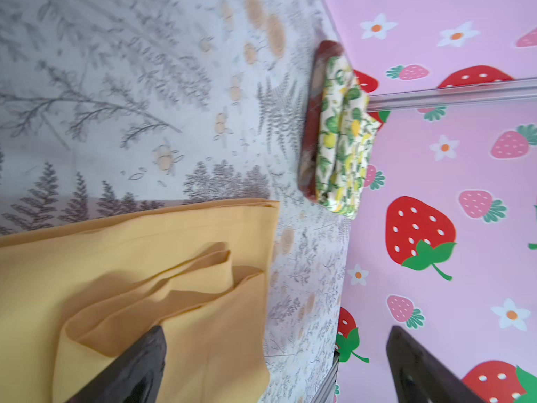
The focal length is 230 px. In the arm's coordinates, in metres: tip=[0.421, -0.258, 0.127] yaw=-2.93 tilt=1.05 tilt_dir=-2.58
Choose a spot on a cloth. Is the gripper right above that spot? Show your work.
Cloth: pixel (61, 293)
Where the gripper would land: (130, 275)
Error right in the picture ≈ -0.034 m
Error up in the picture ≈ 0.005 m, after correcting for the viewing angle (in raw pixels, the point is below the landing spot)
Picture right, in the arm's axes = (cos(yaw), sin(yaw)) = (cos(-2.93), sin(-2.93)) = (-0.978, -0.210)
Picture up, in the arm's axes = (-sin(yaw), cos(yaw)) = (0.210, -0.978)
Move = error right * picture right + error up * picture up = -0.034 * (-0.978, -0.210) + 0.005 * (0.210, -0.978) = (0.034, 0.002) m
Target = tip + move = (0.421, -0.258) + (0.034, 0.002) = (0.455, -0.256) m
Distance to move = sqrt(0.034^2 + 0.002^2) = 0.034 m
Lined up (within 0.02 m)? 0.034 >= 0.02, so no
